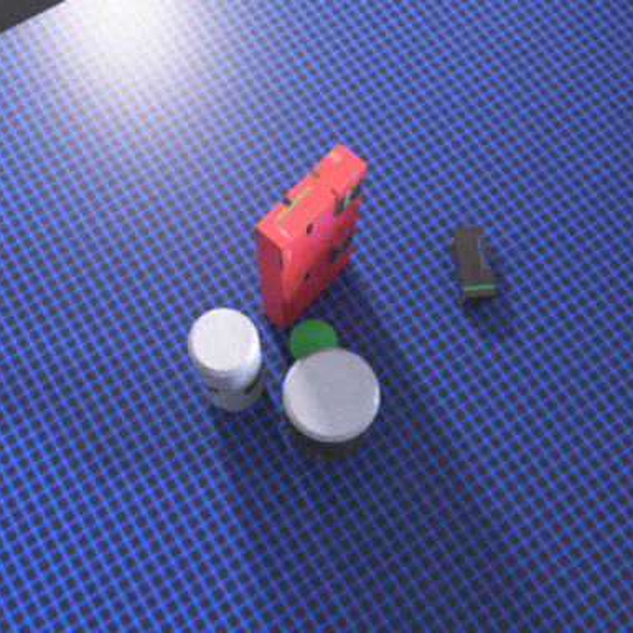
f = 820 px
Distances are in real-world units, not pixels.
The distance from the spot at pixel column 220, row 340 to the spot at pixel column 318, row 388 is 0.084 m.
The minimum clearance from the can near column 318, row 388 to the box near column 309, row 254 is 0.055 m.
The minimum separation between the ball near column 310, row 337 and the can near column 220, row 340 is 0.029 m.
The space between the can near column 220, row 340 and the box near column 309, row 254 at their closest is 0.041 m.
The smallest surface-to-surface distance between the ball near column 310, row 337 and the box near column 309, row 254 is 0.011 m.
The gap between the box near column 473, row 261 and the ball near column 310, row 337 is 0.123 m.
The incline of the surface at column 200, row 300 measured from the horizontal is 0°.
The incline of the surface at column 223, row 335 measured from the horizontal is 0°.
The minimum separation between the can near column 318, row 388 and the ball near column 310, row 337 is 0.008 m.
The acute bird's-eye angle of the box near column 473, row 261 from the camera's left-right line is 84°.
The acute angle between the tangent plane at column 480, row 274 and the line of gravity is 90°.
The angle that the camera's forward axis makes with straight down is 18°.
